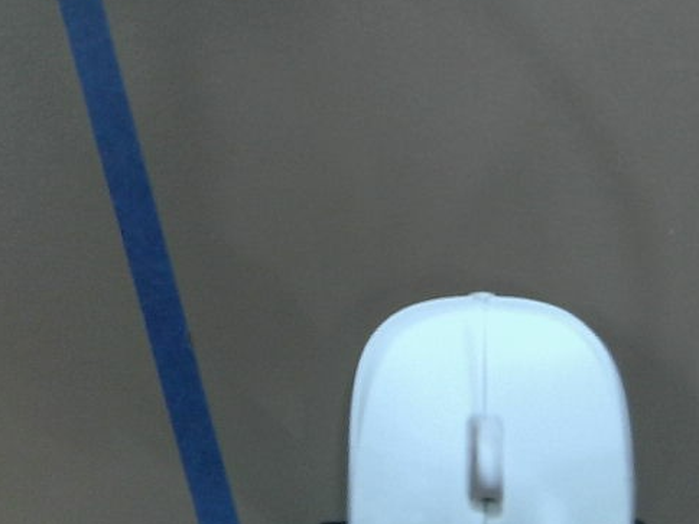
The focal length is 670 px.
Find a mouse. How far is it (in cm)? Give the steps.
Pixel: (488, 413)
Opposite edges: (350, 412), (627, 412)
Span in pixels = 627 - 350 = 277 px
True span ~ 6.1 cm
Distance from the camera = focal length * true span / span in pixels = 670 * 6.1 / 277 = 14.8 cm
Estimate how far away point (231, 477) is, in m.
0.164
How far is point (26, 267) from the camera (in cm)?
16.2
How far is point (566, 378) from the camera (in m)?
0.145
